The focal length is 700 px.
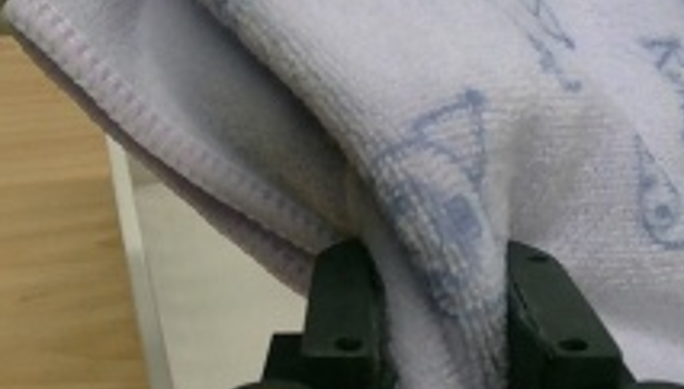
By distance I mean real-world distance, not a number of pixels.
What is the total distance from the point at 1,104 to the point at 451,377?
36.2 centimetres

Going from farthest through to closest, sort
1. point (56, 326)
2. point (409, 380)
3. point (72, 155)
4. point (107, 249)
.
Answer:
point (72, 155) > point (107, 249) > point (56, 326) > point (409, 380)

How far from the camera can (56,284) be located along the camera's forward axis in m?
0.298

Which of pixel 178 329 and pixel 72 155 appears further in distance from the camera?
pixel 72 155

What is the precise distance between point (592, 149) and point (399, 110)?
44 mm

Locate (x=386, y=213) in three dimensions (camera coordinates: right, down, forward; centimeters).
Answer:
(0.6, 0.3, 9.6)

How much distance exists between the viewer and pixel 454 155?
91 millimetres

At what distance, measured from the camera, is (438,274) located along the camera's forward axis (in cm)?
8.7

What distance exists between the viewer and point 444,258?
0.087 m

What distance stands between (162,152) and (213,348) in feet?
0.645

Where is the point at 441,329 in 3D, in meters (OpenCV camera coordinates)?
(0.013, 0.017, 0.089)

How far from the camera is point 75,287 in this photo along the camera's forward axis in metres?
0.298

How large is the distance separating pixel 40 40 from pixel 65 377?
0.656 feet

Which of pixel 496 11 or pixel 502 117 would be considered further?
pixel 496 11

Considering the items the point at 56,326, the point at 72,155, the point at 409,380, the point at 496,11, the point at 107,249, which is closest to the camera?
the point at 409,380

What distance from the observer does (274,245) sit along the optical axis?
0.119 m

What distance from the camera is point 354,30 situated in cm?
9.7

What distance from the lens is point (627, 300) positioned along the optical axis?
0.122 m

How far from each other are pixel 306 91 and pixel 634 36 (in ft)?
0.323

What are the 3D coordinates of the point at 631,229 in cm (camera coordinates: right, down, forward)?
(5.2, 0.6, 12.3)

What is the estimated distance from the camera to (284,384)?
72 millimetres

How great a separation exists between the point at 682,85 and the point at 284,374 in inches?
4.82

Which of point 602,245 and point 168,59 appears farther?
point 602,245
